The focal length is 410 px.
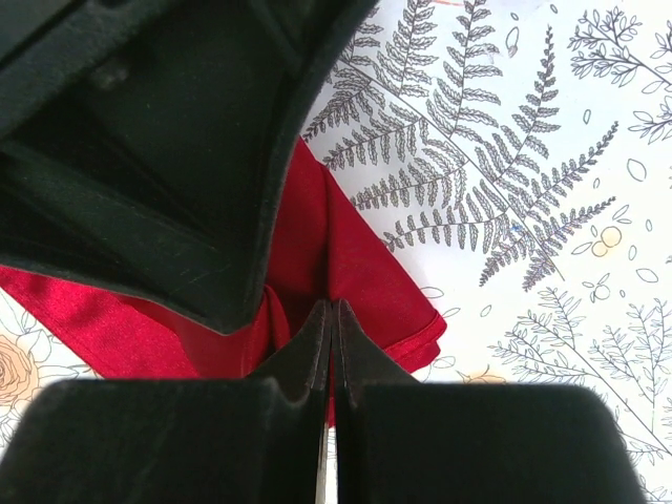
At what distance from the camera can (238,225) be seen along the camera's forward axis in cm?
9.0

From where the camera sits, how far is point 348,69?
0.487ft

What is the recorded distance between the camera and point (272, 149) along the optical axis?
0.07m

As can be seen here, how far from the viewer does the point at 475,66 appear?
14.7 cm

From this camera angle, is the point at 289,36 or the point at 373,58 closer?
the point at 289,36

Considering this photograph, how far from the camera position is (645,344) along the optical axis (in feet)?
0.59

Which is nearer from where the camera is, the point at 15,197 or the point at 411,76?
the point at 15,197

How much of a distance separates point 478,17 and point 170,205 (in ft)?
0.41

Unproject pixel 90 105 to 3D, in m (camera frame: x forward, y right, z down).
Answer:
(0.066, -0.040, -0.024)

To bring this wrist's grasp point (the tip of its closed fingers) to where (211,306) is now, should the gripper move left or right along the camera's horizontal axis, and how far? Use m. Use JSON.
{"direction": "left", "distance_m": 0.032}

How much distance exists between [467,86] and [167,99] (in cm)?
11.7

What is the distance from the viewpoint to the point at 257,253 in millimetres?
97

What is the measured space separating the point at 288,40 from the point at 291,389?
0.06 m

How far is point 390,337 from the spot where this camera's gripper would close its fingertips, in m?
0.04

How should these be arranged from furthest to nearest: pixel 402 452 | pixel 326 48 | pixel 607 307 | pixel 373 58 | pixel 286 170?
pixel 607 307 > pixel 373 58 > pixel 286 170 > pixel 326 48 > pixel 402 452

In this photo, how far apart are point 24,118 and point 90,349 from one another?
0.531ft

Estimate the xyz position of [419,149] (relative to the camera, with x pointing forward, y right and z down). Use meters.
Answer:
(0.156, 0.031, -0.041)

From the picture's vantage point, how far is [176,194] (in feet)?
0.27

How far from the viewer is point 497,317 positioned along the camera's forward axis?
17.7cm

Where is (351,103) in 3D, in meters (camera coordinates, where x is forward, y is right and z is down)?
(0.152, 0.005, -0.056)

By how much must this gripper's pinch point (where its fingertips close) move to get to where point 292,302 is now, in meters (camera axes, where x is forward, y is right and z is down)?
(0.020, -0.017, 0.000)

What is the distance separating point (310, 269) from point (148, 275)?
77mm

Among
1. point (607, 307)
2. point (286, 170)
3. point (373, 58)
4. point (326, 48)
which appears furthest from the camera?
point (607, 307)

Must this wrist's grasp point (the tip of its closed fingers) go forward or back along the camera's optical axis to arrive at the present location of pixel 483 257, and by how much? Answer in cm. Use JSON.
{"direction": "forward", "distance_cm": 1.9}

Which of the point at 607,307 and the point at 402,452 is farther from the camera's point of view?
the point at 607,307

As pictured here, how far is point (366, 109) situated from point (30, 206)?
4.41 inches

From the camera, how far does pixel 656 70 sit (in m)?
0.15
